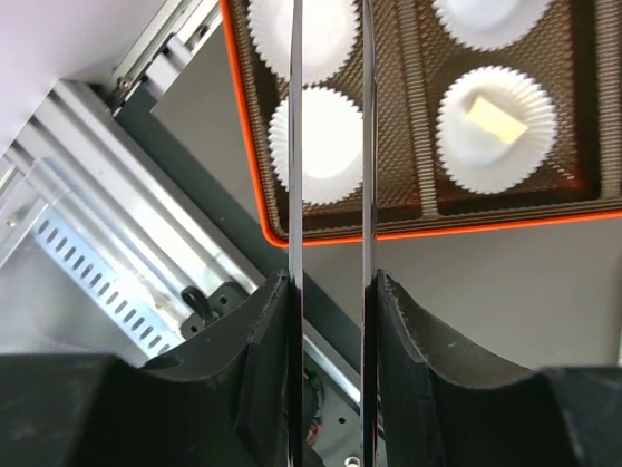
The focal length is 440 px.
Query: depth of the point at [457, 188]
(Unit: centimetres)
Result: 28.6 cm.
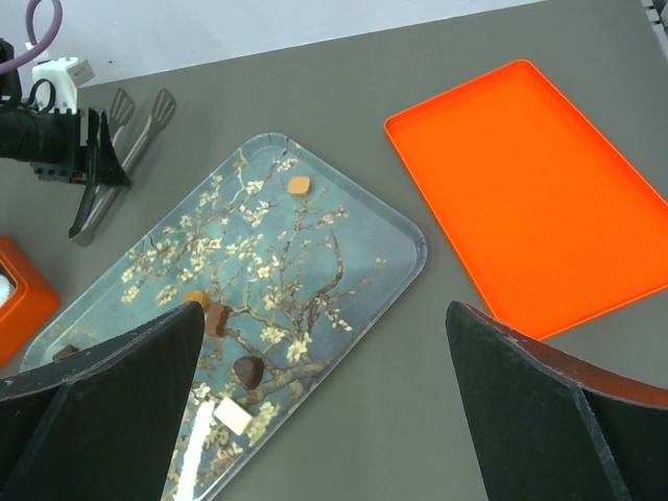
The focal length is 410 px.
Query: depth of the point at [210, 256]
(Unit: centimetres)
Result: 51.2 cm.
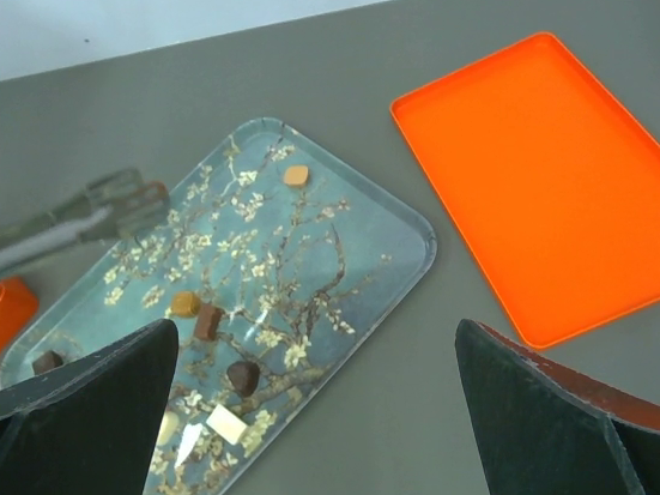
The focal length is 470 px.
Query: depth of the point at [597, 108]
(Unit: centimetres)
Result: 49.3 cm.
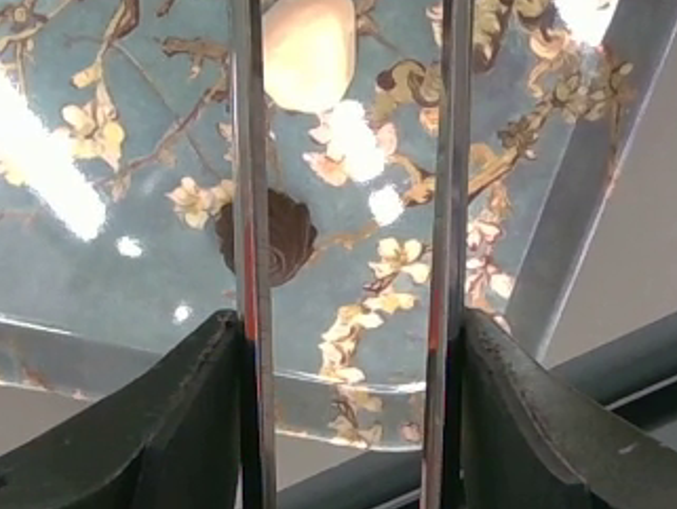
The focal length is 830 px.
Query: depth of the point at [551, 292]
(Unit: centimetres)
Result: 25.4 cm.
